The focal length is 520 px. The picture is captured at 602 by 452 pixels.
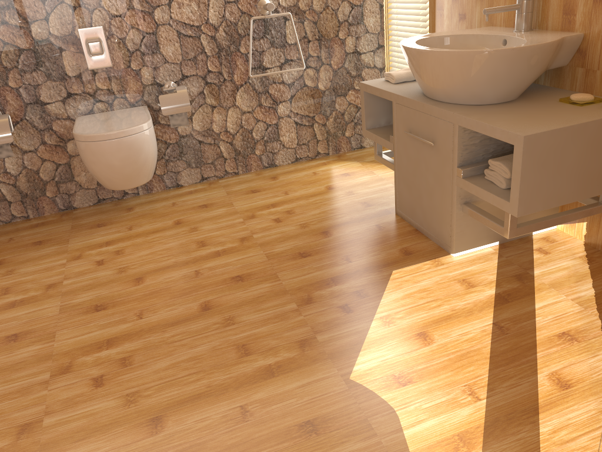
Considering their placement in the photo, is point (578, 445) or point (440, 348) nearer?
point (578, 445)

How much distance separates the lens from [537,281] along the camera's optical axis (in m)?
1.86

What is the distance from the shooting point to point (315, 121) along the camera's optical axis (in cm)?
321

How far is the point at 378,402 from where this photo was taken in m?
1.42

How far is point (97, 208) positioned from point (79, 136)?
25.8 inches

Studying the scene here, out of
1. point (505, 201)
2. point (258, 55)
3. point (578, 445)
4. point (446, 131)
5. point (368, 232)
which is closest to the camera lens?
point (578, 445)

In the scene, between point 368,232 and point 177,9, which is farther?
point 177,9

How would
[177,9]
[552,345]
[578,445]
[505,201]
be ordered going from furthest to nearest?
1. [177,9]
2. [505,201]
3. [552,345]
4. [578,445]

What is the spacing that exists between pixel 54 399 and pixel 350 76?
2.39 meters

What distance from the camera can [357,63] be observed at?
3.15 m

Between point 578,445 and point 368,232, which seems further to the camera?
point 368,232

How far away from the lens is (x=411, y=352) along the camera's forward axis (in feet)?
5.19

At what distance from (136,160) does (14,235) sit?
822 mm

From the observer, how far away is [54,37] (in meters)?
2.58

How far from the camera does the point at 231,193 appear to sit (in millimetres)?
2934

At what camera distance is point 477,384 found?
144 cm

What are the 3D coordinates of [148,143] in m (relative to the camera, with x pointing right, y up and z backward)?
(-0.73, 0.40, -2.49)

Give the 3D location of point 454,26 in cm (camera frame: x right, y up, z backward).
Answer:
(74, 97, -253)

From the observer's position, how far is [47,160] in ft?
9.15

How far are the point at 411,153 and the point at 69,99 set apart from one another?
1785mm

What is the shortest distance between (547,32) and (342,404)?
1.53 metres

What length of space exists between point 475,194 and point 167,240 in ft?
4.62

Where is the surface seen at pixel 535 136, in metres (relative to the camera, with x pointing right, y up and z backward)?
(0.70, 0.26, -1.55)
